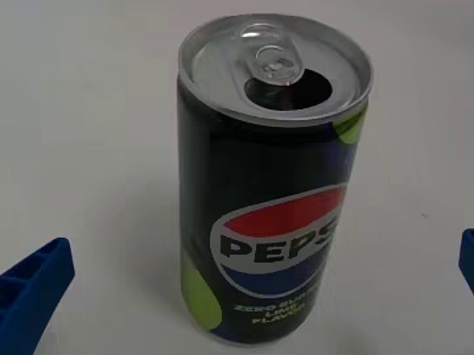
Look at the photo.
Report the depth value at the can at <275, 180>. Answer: 0.130 meters.
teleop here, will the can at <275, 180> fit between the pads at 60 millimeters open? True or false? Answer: True.
